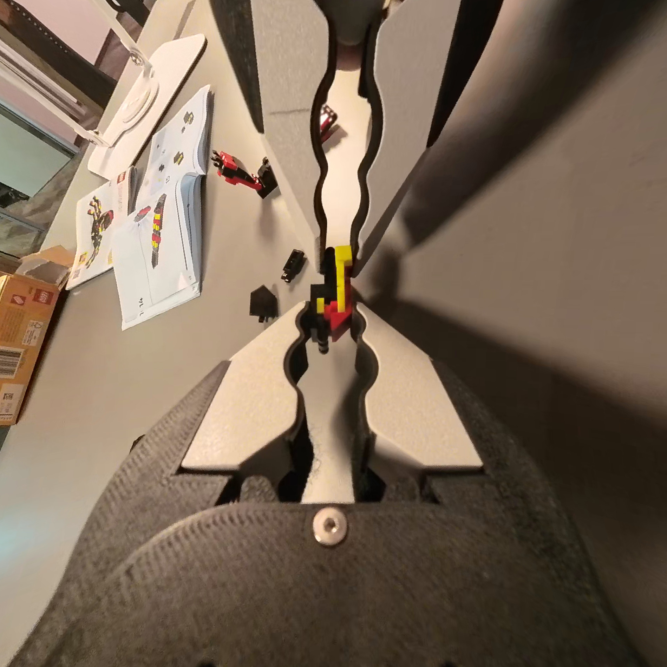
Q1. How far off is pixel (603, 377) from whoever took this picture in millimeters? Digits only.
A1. 104

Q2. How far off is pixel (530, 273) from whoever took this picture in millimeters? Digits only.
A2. 124

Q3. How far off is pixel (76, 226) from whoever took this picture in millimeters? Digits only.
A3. 364

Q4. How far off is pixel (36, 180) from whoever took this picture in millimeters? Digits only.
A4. 3263

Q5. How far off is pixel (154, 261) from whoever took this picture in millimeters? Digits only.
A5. 249

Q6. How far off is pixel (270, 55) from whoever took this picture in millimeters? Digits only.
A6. 95

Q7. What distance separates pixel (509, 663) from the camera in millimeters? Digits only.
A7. 37

